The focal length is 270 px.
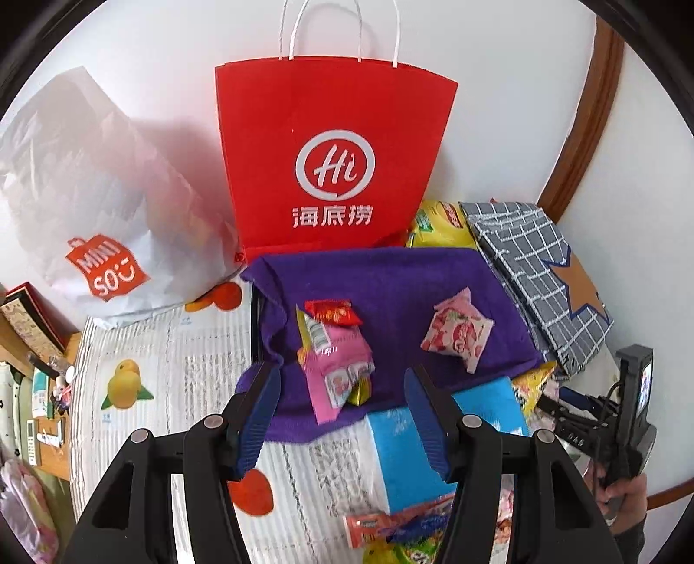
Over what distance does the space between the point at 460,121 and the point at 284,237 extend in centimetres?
33.7

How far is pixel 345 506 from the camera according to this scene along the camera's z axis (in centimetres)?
19.2

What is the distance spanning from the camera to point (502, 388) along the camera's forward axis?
0.704ft

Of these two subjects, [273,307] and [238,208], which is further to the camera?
[273,307]

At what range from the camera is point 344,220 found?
31.1 centimetres

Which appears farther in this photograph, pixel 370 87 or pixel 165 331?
pixel 165 331

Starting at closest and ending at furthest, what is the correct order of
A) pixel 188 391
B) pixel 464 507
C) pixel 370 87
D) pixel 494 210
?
1. pixel 464 507
2. pixel 370 87
3. pixel 188 391
4. pixel 494 210

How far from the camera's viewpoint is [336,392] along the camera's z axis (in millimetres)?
205

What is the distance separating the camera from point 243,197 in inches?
9.99

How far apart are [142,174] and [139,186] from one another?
1.4 cm

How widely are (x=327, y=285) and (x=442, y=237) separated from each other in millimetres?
194

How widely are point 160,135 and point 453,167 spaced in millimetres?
464

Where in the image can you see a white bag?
[100, 208]

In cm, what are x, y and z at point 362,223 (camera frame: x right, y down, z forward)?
(2.5, -9.7, 32.0)

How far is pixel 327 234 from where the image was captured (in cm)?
32.5

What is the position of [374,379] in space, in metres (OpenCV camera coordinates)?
(0.034, 0.082, 0.272)

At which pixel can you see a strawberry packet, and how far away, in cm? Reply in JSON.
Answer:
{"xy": [458, 332], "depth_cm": 28.7}

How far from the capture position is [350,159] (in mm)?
247

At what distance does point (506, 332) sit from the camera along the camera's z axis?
0.304 meters
